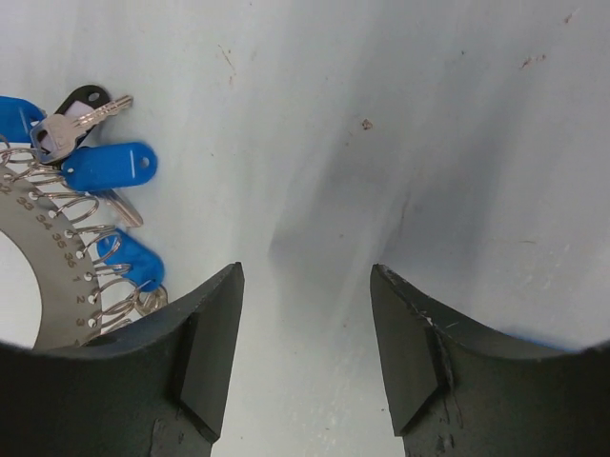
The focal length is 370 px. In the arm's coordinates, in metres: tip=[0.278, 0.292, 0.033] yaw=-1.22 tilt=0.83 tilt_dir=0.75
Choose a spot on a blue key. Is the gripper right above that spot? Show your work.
Blue key: pixel (17, 113)
Where the gripper would land: (326, 261)
Gap right in the picture ≈ -0.141 m
Gap up in the picture ≈ 0.070 m
Picture right, in the arm's axes = (cos(yaw), sin(yaw)) = (cos(-1.22), sin(-1.22)) = (0.344, -0.939)
Picture up, in the arm's axes = (-sin(yaw), cos(yaw)) = (0.939, 0.344)
Move = gap right * picture right + gap up * picture up = -0.141 * (0.344, -0.939) + 0.070 * (0.939, 0.344) = (0.017, 0.156) m
New position = tip + move = (0.278, 0.292) + (0.017, 0.156) = (0.295, 0.448) m
Distance to move = sqrt(0.017^2 + 0.156^2) = 0.157 m
Lined up (within 0.02 m)? 0.157 >= 0.02, so no
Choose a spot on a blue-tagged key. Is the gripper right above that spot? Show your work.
Blue-tagged key: pixel (98, 168)
Where the gripper would land: (326, 261)
Gap right in the picture ≈ -0.111 m
Gap up in the picture ≈ 0.043 m
Picture right, in the arm's axes = (cos(yaw), sin(yaw)) = (cos(-1.22), sin(-1.22)) = (0.344, -0.939)
Picture up, in the arm's axes = (-sin(yaw), cos(yaw)) = (0.939, 0.344)
Move = gap right * picture right + gap up * picture up = -0.111 * (0.344, -0.939) + 0.043 * (0.939, 0.344) = (0.002, 0.119) m
New position = tip + move = (0.278, 0.292) + (0.002, 0.119) = (0.280, 0.411) m
Distance to move = sqrt(0.002^2 + 0.119^2) = 0.119 m
Lined up (within 0.02 m)? 0.119 >= 0.02, so no
